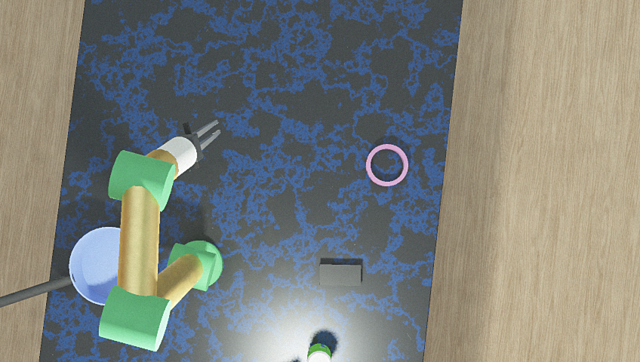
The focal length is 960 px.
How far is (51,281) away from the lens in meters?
2.08

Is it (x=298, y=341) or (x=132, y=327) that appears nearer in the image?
(x=132, y=327)

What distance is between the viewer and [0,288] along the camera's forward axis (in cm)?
280.2

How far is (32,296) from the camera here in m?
2.07

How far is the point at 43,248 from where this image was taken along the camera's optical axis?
2.81 m

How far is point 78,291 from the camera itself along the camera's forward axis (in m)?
2.08

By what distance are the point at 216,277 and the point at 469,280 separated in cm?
94.1

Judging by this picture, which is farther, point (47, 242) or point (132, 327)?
point (47, 242)

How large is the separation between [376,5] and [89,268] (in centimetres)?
88.5

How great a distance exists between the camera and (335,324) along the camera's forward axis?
2175mm

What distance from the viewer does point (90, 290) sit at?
2151mm

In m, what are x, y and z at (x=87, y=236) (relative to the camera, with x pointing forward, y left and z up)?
(2.102, 0.508, -0.121)

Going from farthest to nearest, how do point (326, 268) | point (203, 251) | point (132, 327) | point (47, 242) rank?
point (47, 242) > point (326, 268) > point (203, 251) > point (132, 327)

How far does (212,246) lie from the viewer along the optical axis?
2.15 m

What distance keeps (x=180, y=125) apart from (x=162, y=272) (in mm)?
531

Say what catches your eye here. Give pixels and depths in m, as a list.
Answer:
- block [340,274]: 2.152 m

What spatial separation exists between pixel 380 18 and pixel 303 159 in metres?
0.37

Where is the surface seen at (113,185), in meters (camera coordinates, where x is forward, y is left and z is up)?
(1.562, 0.335, -0.008)
